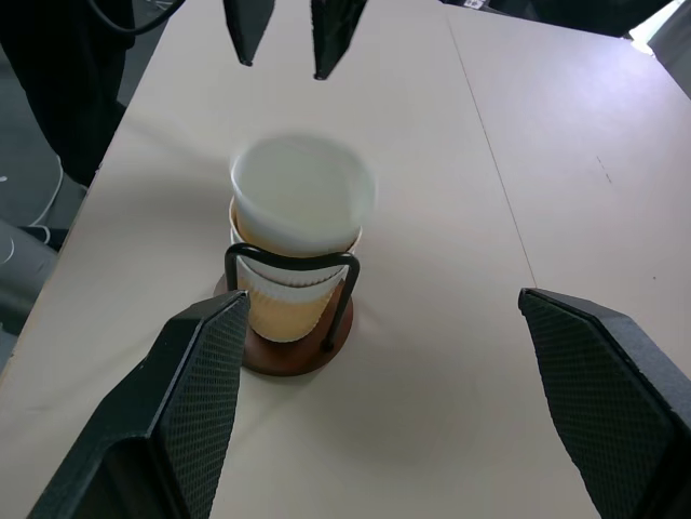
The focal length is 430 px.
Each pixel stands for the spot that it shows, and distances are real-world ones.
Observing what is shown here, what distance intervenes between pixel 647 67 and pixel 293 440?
0.861 metres

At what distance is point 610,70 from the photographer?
2.270 feet

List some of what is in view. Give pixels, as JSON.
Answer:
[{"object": "top cup", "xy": [302, 200]}]

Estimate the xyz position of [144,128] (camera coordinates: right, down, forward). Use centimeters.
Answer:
(-19.0, -12.8, 40.6)

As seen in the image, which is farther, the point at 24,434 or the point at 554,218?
the point at 554,218

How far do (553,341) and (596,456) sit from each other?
0.077 ft

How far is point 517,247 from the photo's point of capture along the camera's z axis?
0.410 metres

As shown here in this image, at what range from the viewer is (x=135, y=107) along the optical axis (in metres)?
0.422

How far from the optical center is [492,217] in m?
0.426

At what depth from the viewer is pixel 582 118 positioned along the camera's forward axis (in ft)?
1.906

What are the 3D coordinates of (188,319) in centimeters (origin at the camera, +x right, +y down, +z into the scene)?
(-2.8, 1.1, 7.8)

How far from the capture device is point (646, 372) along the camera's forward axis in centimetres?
6.4

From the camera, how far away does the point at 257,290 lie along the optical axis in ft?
0.754

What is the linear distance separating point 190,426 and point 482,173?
0.451 metres

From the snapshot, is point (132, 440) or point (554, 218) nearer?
point (132, 440)

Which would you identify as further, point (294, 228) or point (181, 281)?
point (181, 281)

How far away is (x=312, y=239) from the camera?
0.637ft

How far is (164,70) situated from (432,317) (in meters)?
0.389
